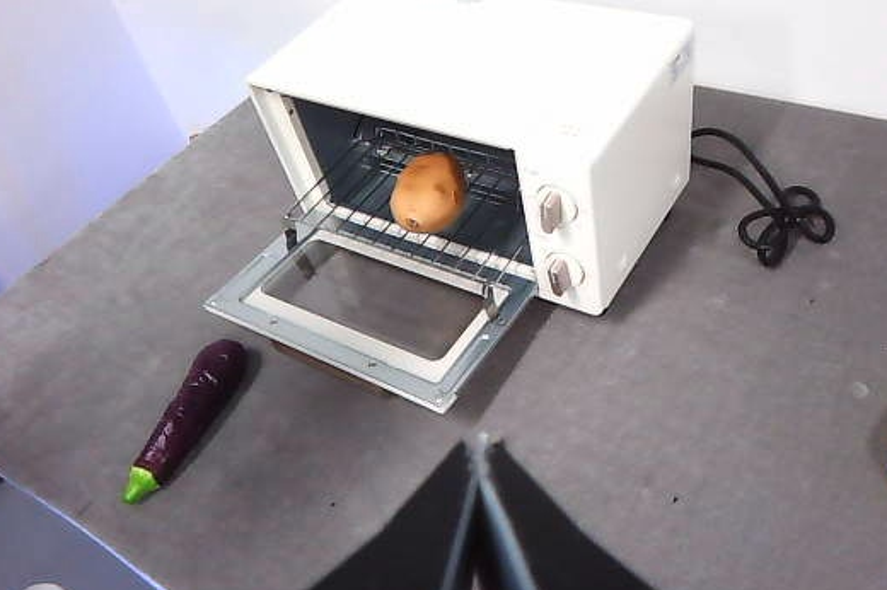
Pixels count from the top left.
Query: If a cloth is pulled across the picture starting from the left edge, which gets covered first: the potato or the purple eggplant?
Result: the purple eggplant
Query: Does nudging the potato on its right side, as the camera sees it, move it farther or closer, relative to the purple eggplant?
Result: closer
